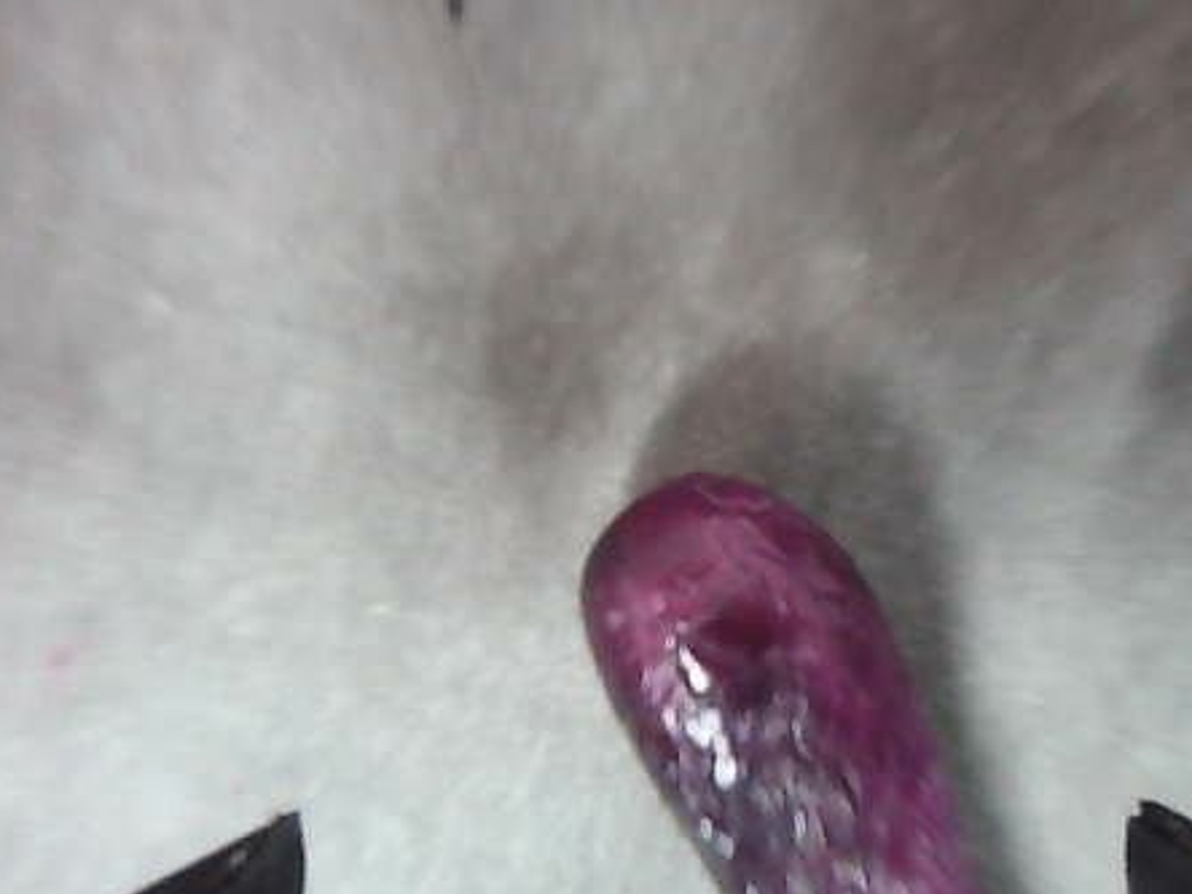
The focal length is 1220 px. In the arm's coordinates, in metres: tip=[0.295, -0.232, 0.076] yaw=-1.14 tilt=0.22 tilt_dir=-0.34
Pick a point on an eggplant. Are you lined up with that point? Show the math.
Eggplant: at (796, 817)
Spot straight below the gripper: (687, 767)
Gap right in the picture: about 0.014 m
Gap up in the picture: about -0.008 m
Picture right, in the arm's axes = (cos(yaw), sin(yaw)) = (cos(-1.14), sin(-1.14)) = (0.418, -0.909)
Picture up, in the arm's axes = (-sin(yaw), cos(yaw)) = (0.909, 0.418)
Move = gap right * picture right + gap up * picture up = 0.014 * (0.418, -0.909) + (-0.008) * (0.909, 0.418) = (-0.001, -0.016) m
Goal = tip + move = (0.295, -0.232) + (-0.001, -0.016) = (0.294, -0.248) m
Length of the move = sqrt((-0.001)^2 + (-0.016)^2) = 0.016 m
Lined up (within 0.02 m)? 0.016 < 0.02, so yes
